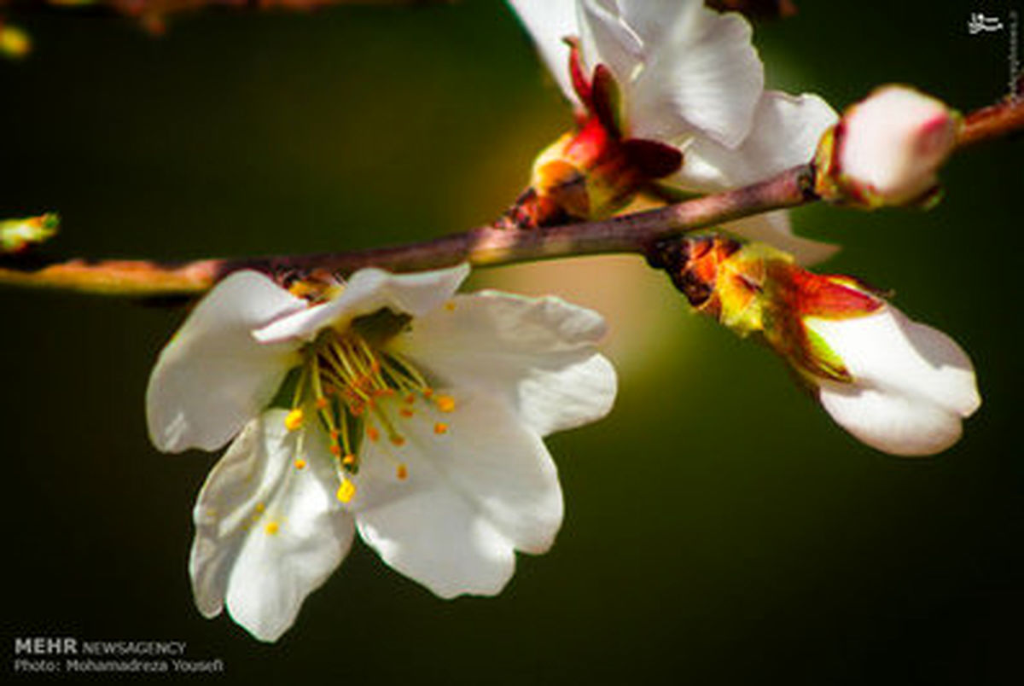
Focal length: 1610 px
Can I get the width of the white petal at 267,528, in centimetres?
Answer:
1.3 cm
what length is the almond blossom at 372,433
Answer in centimetres.
Answer:
3.6 cm
width of the pink flower bud at 887,148, in centimetres?
Answer:
1.0 cm
What distance is there between the flower center at 360,394 and the pink flower bud at 887,148, in centimetres?
Answer:
4.9 cm
Planning a pinch grasp on the flower center: how wide is it, in centimetres?
Answer:
1.3 cm
In this image, which is closer: the flower center or the pink flower bud at 887,148?
Answer:
the pink flower bud
